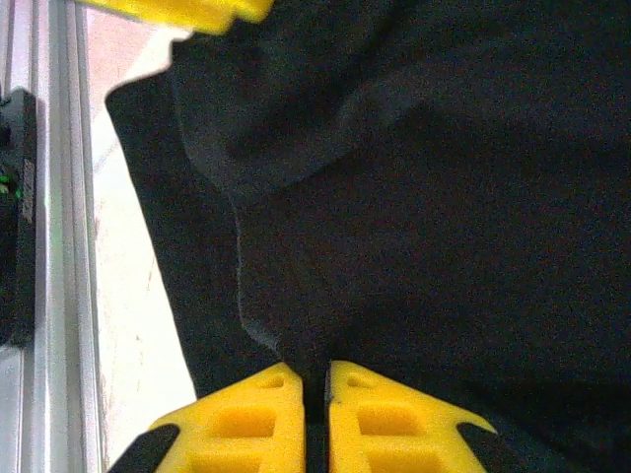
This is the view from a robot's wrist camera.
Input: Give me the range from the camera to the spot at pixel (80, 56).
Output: roughly 11.7 inches
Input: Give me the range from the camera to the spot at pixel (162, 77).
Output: roughly 8.7 inches
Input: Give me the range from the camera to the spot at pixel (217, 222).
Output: roughly 6.9 inches
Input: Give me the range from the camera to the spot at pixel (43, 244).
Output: roughly 8.9 inches
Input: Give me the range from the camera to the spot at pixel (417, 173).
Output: roughly 5.8 inches
